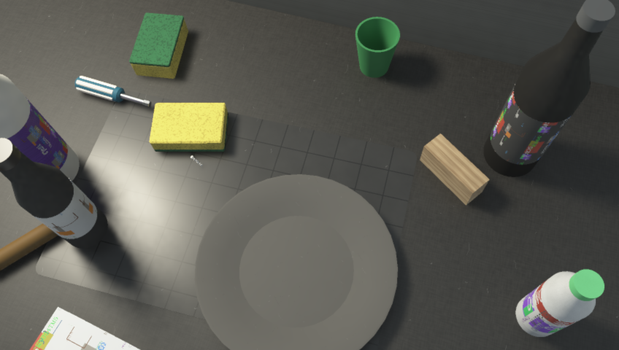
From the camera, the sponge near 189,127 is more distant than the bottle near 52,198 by 17 centimeters.
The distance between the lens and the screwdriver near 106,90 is 86 centimeters.
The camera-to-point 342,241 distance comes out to 76 centimeters.
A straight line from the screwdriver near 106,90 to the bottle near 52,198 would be 26 centimeters long.
